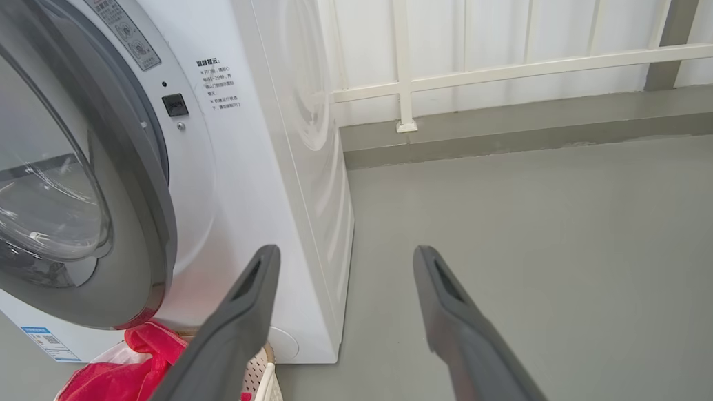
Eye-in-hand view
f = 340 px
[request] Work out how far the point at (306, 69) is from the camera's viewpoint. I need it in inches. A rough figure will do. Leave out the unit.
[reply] 20
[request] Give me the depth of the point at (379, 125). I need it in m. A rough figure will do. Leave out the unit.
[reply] 1.30
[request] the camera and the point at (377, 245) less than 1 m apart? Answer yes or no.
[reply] Yes
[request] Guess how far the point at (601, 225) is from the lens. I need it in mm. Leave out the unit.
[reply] 761
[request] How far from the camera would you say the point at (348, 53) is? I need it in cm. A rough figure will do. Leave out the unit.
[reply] 115
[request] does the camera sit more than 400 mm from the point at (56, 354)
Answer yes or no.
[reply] Yes
